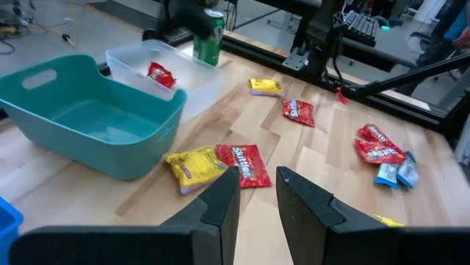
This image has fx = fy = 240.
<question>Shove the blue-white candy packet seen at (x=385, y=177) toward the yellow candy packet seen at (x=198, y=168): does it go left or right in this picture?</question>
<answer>left</answer>
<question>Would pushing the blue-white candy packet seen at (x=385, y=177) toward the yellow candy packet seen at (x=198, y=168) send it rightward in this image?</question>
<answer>no</answer>
